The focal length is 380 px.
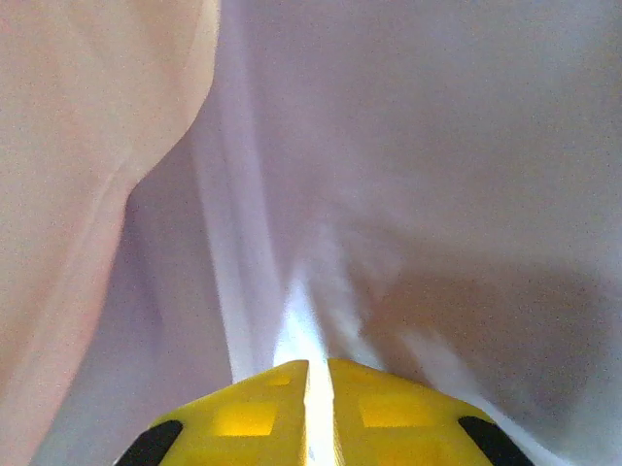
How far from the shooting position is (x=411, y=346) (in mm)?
94

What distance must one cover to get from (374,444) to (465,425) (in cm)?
1.5

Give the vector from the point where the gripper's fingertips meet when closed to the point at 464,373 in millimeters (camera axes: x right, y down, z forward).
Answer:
(33, -3, -7)

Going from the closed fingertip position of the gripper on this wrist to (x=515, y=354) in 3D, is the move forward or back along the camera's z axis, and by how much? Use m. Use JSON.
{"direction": "back", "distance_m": 0.019}

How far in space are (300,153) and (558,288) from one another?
62 millimetres

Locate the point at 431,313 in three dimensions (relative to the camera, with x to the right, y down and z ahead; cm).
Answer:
(2.7, 1.8, 8.6)

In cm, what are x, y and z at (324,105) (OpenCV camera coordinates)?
(0.2, -2.8, 8.4)

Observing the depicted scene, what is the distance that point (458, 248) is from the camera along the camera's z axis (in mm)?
74

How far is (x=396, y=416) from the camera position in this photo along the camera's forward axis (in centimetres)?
7.2

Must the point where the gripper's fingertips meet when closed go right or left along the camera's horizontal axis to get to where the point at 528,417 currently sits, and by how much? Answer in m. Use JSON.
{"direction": "right", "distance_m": 0.044}

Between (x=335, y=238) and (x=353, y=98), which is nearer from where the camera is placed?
(x=353, y=98)

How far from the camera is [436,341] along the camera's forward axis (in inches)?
3.47

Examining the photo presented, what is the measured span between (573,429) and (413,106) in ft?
0.225

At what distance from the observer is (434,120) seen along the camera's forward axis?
2.65 inches

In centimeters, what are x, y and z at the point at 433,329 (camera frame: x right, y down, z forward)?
(2.8, 2.2, 8.7)

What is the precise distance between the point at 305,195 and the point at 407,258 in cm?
3.2

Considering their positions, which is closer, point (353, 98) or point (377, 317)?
point (353, 98)

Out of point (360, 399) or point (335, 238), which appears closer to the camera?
point (360, 399)

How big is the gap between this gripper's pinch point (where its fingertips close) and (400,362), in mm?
22

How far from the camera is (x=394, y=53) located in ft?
0.222

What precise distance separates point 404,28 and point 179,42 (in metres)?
0.077

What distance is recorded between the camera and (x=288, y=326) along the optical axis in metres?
0.133

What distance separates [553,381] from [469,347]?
0.016 m

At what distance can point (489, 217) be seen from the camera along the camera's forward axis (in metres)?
0.067

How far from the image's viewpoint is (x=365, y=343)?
4.17 inches
